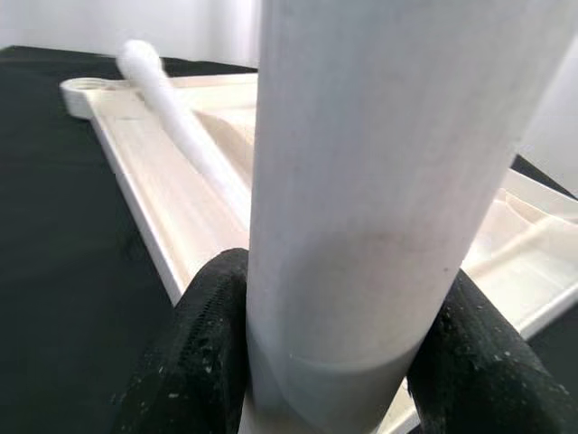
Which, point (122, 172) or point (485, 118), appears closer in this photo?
point (485, 118)

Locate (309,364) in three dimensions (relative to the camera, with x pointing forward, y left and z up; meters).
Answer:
(0.061, -0.003, -0.026)

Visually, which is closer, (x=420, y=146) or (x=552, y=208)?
(x=420, y=146)

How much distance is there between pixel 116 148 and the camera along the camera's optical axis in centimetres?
34.3

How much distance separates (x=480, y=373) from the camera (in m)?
0.057

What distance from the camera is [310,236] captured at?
54mm

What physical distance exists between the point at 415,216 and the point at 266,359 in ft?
0.122

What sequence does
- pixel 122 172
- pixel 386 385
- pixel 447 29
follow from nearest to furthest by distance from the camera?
pixel 447 29
pixel 386 385
pixel 122 172

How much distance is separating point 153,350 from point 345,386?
33 millimetres

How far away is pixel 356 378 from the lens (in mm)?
62

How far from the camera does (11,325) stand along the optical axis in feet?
0.701

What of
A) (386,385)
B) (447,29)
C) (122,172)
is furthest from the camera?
(122,172)

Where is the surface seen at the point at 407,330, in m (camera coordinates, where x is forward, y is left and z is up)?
(0.060, -0.019, -0.019)

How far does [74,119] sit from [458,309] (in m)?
0.483

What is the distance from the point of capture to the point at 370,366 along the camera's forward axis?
0.200ft

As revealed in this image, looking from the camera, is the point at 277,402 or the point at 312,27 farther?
the point at 277,402

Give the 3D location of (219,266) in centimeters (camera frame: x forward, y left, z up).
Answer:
(7.7, 1.5, -1.1)

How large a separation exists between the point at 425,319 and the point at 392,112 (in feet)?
0.113

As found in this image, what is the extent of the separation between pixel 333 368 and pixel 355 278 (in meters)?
0.018

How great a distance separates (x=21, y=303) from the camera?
226 millimetres

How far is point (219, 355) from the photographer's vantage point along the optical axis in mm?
60

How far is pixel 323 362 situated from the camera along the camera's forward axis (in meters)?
0.060

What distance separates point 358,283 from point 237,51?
762mm
